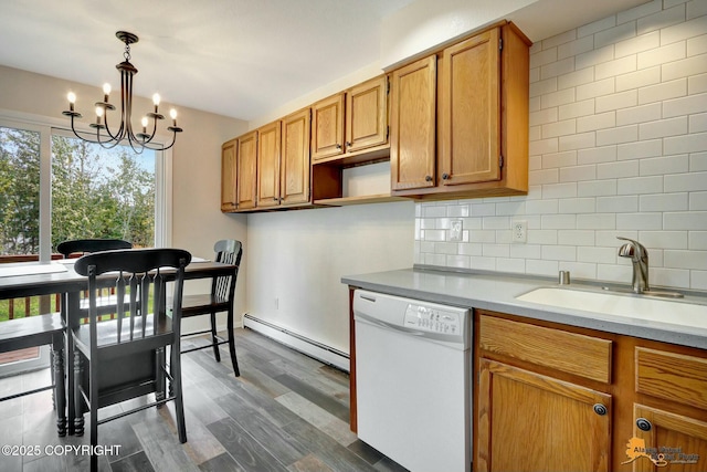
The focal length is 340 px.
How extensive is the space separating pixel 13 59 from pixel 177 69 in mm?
1175

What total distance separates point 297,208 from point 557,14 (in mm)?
2362

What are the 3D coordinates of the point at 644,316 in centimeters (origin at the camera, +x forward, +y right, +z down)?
(133, 115, 32)

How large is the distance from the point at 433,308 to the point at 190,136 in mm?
3356

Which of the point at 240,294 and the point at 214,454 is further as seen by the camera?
the point at 240,294

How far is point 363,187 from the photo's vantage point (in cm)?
268

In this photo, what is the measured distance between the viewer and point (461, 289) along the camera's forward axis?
4.91 ft

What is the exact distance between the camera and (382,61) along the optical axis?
2.07 metres

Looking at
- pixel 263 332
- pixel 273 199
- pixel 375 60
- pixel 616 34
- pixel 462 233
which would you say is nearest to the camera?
pixel 616 34

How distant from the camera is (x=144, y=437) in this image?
6.13 ft

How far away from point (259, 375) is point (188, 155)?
2423mm

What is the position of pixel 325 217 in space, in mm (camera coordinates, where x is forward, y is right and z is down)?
(3066, -257, -172)

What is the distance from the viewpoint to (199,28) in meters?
2.15

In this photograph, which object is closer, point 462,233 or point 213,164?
point 462,233

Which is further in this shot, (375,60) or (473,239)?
(375,60)

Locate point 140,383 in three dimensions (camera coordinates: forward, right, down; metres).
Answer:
(2.03, -1.28, 0.89)

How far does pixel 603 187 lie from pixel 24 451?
125 inches

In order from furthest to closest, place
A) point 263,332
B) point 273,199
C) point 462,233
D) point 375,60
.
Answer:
point 263,332, point 273,199, point 375,60, point 462,233

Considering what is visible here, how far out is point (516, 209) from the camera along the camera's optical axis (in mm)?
1848

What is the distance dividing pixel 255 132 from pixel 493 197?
2.40m

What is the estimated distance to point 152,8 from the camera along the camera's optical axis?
1950 millimetres

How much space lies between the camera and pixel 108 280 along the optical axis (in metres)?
1.78

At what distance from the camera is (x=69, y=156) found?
3.04m
